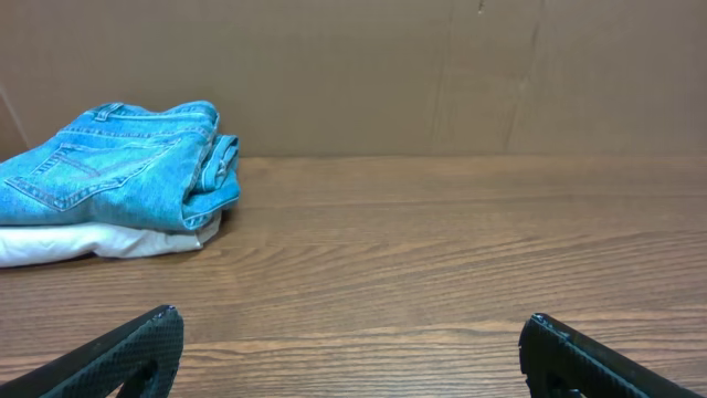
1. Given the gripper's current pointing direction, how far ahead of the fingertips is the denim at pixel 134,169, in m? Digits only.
0.273
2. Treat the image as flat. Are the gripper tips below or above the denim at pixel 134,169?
below
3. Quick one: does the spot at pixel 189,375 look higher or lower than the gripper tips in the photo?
lower
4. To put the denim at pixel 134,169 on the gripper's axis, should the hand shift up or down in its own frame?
down
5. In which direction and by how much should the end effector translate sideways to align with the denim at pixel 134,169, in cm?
left: 22.8
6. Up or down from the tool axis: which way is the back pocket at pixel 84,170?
down
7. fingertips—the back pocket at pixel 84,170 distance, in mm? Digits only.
420
